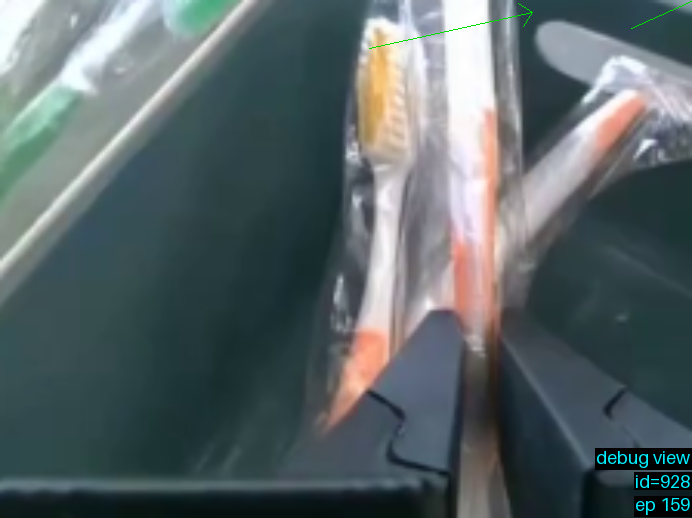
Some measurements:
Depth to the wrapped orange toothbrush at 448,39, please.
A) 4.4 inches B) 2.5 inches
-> A
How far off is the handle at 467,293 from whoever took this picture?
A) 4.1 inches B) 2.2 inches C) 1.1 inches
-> A
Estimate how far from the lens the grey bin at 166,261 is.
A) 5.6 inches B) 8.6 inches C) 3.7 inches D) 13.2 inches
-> A
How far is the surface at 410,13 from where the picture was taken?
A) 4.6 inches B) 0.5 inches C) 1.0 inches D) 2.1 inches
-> A
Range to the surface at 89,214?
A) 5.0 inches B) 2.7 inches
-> A
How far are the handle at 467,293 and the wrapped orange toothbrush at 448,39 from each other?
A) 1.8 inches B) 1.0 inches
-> A
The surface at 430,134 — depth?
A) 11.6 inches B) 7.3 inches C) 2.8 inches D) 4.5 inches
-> D
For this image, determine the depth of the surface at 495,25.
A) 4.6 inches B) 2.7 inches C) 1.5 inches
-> A
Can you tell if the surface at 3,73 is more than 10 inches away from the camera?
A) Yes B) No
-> B
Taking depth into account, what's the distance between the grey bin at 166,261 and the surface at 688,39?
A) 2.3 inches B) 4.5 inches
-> B
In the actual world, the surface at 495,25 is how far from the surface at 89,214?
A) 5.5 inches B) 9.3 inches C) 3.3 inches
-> C
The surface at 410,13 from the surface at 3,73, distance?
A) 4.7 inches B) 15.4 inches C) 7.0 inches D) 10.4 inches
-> A
